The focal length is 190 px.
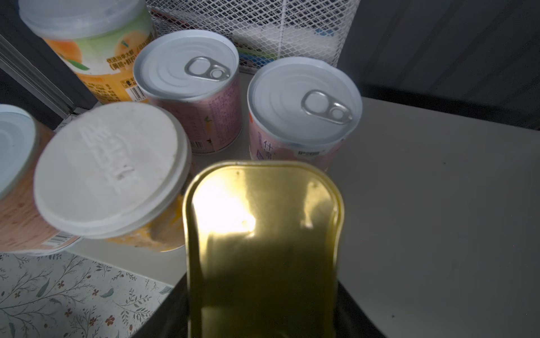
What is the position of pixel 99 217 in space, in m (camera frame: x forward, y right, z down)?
(0.075, -0.063, 0.020)

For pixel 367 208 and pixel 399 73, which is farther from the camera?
pixel 399 73

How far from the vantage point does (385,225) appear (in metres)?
0.15

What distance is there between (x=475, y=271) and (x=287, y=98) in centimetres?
17.5

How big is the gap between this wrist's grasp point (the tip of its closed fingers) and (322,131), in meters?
0.08

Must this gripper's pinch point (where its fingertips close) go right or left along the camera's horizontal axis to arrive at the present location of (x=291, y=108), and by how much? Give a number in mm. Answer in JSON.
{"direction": "right", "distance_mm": 21}

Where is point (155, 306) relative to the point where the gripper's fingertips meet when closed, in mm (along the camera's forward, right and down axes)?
(316, -225, 236)

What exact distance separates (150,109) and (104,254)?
4.34 inches

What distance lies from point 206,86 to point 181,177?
2.67 inches

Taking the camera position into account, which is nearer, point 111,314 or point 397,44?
point 397,44

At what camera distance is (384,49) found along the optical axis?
0.29m

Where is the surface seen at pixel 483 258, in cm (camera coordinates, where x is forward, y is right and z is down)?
(13.8, 16.3, 6.4)

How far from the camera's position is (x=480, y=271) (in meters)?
0.13

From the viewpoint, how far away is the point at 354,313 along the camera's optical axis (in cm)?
6.1

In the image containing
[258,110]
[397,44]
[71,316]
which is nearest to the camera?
[258,110]

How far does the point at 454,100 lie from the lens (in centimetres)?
32.7

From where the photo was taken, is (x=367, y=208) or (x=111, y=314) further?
(x=111, y=314)

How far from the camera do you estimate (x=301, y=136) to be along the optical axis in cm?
11.2

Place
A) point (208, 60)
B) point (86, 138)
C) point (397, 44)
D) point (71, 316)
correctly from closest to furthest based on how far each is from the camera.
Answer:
point (86, 138), point (208, 60), point (397, 44), point (71, 316)

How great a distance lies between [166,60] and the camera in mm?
139

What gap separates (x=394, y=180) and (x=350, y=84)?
0.303 feet

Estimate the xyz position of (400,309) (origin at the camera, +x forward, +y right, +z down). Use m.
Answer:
(0.124, 0.092, 0.088)

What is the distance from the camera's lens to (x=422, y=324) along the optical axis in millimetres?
120

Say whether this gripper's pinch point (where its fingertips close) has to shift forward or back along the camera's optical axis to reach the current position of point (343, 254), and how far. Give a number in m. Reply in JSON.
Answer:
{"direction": "forward", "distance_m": 0.044}

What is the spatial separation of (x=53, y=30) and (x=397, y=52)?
38.7 cm

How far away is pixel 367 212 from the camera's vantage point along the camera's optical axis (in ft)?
0.50

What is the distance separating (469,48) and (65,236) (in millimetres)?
487
